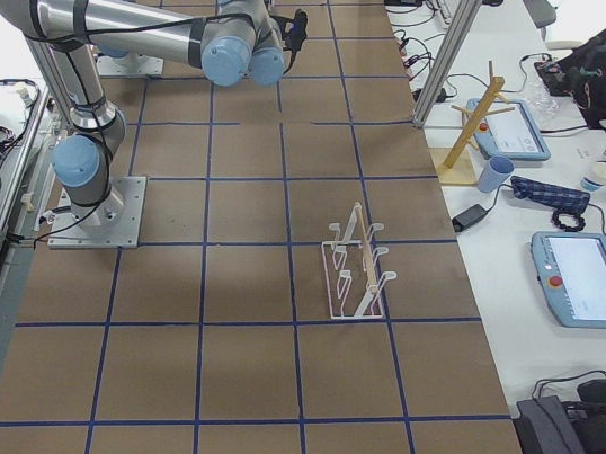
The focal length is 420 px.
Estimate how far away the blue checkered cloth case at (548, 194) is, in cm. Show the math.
Real span ≈ 23.4 cm
Edge pixels: (510, 184), (586, 203)
Span in the image = √((586 − 510)² + (203 − 184)²) = 78 px
Distance = focal length × real span ÷ span in the image = 420 × 23.4 ÷ 78 = 126.0 cm
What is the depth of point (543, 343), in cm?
110.5
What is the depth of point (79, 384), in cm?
98.7
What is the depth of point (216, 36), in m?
0.676
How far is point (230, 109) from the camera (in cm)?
145.3
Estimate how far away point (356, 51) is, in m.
1.620
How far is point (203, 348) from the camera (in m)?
1.028
